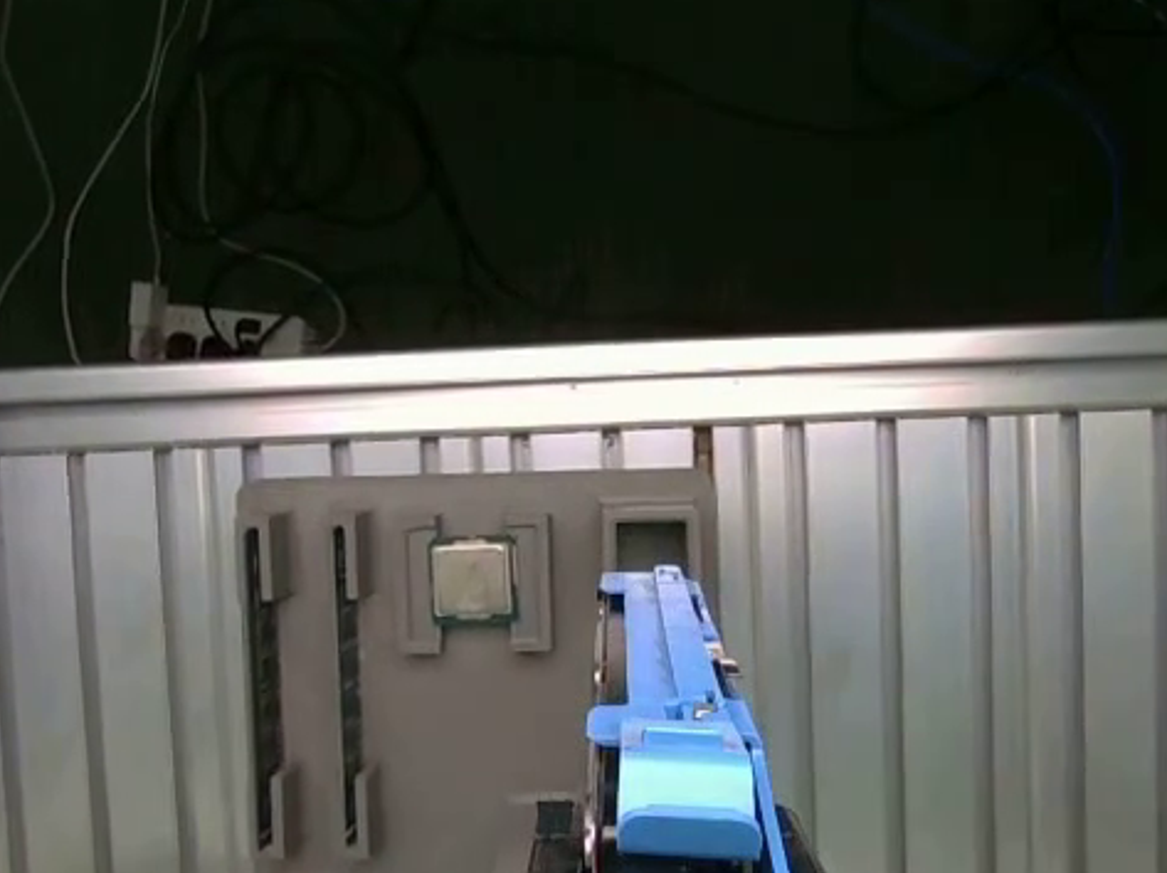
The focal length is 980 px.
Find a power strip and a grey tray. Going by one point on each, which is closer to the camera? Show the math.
Power strip: at (208, 324), depth ≈ 124.8 cm
Grey tray: at (393, 728), depth ≈ 42.9 cm
Compare the depths: 42.9 < 124.8
Closer to the camera: grey tray
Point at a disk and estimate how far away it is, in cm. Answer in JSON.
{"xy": [664, 679], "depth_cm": 17.0}
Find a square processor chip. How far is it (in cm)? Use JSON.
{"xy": [474, 583], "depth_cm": 41.3}
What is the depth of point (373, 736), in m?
0.429
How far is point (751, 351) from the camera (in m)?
0.426
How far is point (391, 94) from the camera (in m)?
1.268
